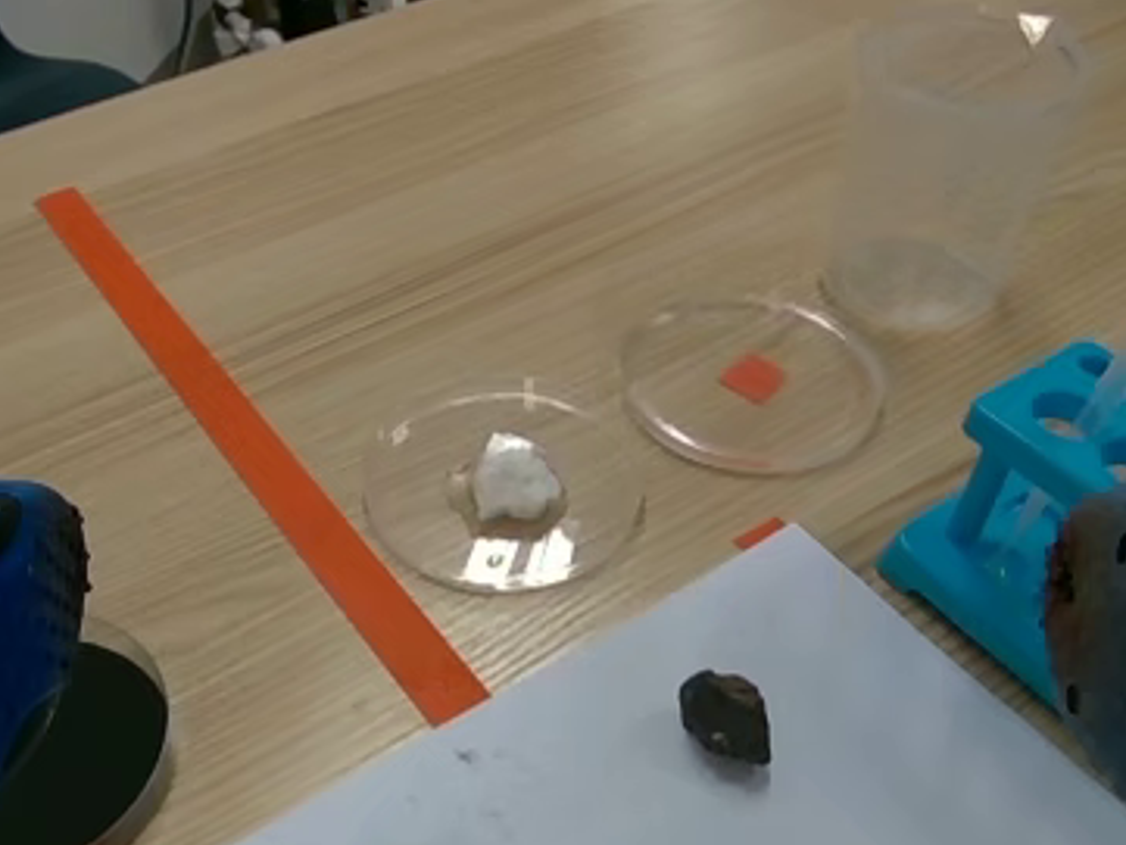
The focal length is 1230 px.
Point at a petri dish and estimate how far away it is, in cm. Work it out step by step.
Location: (422, 456)
Edge pixels: (370, 523), (628, 459)
Span in pixels = sqrt((628 - 370)**2 + (523 - 459)**2) = 266 px
Real span ~ 8.9 cm
Depth = focal length * real span / span in pixels = 1230 * 8.9 / 266 = 41.2 cm
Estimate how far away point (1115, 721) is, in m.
0.099
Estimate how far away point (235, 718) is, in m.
0.347
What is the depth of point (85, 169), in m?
0.543
